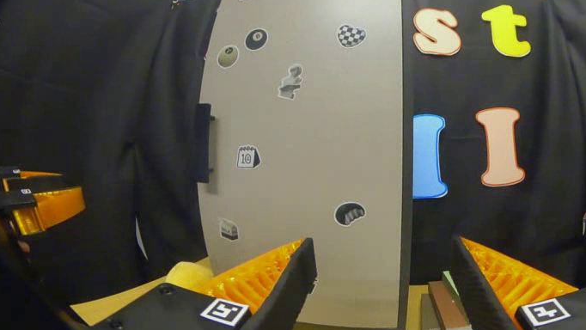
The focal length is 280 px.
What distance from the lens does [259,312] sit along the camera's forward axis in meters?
0.084

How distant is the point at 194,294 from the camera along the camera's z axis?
0.088 metres

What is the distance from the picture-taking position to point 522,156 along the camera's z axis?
57.6cm

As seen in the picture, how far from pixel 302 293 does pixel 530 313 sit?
10.4cm

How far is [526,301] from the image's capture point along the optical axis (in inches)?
2.37

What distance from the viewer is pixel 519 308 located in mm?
54

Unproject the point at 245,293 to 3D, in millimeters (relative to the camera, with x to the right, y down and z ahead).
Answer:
(-24, 58, 100)

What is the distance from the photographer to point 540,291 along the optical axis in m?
0.061

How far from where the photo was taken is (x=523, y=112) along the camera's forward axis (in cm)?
55.7

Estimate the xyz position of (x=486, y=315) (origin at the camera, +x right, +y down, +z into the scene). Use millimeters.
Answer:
(62, 68, 68)

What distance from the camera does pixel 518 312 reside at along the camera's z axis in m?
0.054

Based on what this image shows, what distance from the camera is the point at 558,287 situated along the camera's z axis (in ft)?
0.190

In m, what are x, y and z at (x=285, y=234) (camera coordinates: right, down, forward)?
(-0.012, 0.084, 0.292)
